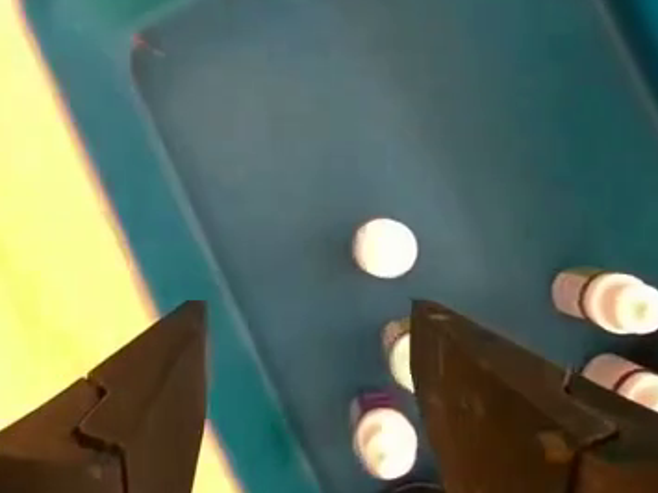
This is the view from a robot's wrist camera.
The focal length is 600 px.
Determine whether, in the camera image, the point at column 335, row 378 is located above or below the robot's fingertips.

Below

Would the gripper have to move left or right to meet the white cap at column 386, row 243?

Right

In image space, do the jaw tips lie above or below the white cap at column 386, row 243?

Below

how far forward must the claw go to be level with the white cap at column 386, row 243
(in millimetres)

Approximately 72 mm

